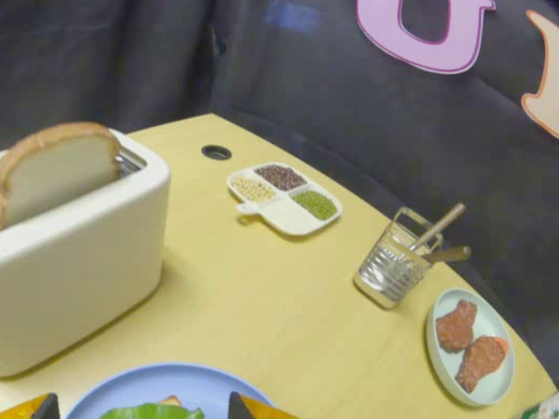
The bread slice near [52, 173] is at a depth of 17.4 centimeters.
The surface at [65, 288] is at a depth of 20.5 centimeters.
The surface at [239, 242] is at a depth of 45.4 centimeters.
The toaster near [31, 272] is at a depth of 17.0 centimeters.
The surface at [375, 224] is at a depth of 60.0 centimeters.
